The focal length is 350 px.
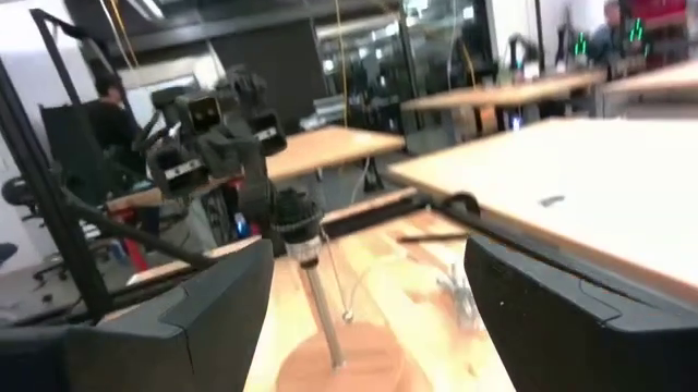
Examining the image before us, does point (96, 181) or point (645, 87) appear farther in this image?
point (96, 181)

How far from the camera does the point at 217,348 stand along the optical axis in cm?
6.8

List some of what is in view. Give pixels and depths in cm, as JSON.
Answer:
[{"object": "bulb", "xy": [307, 250], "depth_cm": 31.9}]

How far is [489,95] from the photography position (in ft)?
9.763

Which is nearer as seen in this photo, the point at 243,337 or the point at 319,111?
the point at 243,337

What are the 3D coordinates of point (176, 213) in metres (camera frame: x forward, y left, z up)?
(2.167, 1.045, -0.126)

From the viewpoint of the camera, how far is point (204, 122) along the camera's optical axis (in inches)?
18.33

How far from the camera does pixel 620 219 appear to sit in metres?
0.567

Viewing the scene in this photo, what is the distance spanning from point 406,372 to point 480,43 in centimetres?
494.7

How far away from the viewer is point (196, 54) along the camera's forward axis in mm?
4009

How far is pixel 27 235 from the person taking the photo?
10.863 feet

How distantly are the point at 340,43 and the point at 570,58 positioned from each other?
2.468 meters

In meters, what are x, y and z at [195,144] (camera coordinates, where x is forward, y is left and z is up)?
(0.438, 0.187, 0.061)

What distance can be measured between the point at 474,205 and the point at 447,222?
3.16 inches

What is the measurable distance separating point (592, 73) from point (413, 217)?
2765 millimetres

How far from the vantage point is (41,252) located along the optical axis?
10.999 feet

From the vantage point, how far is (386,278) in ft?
1.899

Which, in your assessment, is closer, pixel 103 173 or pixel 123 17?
pixel 103 173
